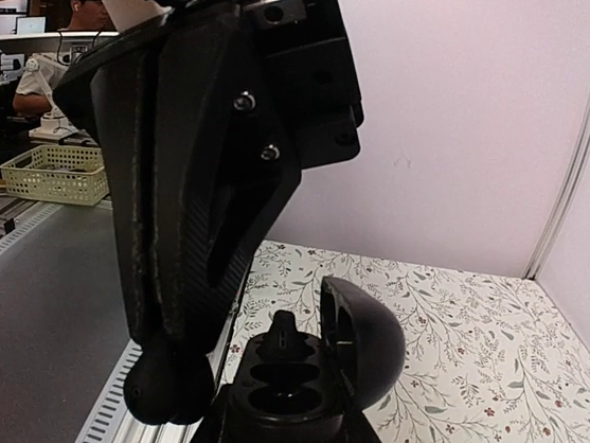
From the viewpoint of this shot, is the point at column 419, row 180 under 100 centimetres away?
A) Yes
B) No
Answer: A
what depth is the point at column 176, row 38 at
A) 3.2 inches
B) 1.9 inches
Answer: A
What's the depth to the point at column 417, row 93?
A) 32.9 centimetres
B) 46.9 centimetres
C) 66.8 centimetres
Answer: C
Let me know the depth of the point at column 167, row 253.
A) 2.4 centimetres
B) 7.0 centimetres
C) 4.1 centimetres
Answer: B
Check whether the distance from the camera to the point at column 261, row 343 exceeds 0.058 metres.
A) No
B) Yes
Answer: B
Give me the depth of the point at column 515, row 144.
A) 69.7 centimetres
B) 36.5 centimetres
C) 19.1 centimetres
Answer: A
